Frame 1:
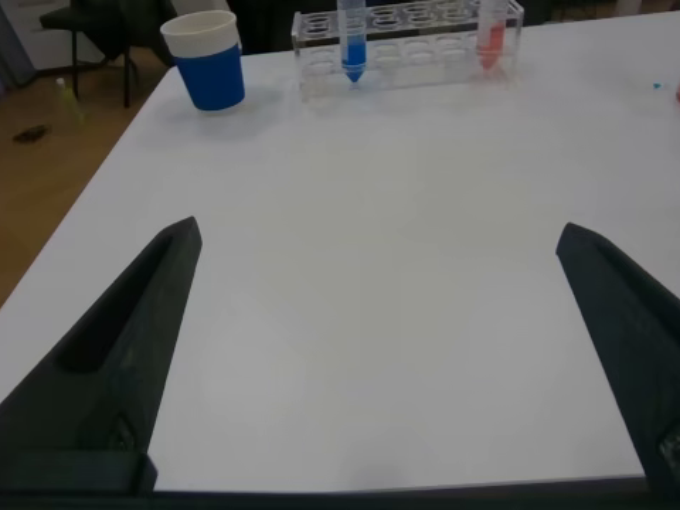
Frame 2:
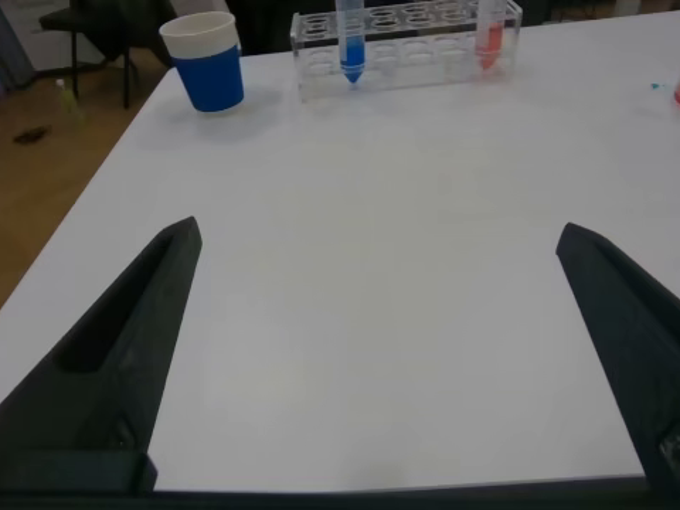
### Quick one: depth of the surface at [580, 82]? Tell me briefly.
Approximately 0.484 metres.

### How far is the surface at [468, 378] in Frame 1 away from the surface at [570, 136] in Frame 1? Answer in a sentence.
It comes to 0.274 metres.

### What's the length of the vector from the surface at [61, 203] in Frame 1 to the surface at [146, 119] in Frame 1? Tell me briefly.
Somewhere around 1.479 metres.

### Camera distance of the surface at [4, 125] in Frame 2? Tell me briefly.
2.304 metres.

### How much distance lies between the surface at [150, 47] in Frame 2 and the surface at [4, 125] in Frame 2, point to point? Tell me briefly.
Estimated: 0.842 metres.

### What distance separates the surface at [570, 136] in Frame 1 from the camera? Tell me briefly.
0.408 metres.

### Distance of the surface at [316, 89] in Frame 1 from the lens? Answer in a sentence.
I'd estimate 0.520 metres.

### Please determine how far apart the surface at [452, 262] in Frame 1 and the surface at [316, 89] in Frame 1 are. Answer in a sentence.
That's roughly 0.303 metres.

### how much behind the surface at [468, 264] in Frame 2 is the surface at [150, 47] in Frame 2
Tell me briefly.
Approximately 2.014 metres.

